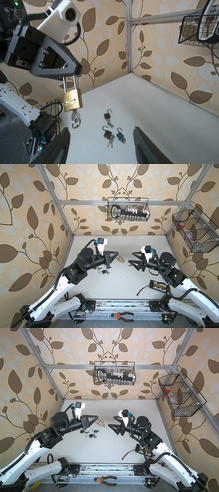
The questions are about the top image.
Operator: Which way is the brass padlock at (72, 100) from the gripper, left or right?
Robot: Left for the brass padlock at (72, 100).
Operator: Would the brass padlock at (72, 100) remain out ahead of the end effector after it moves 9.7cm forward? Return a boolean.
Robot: False
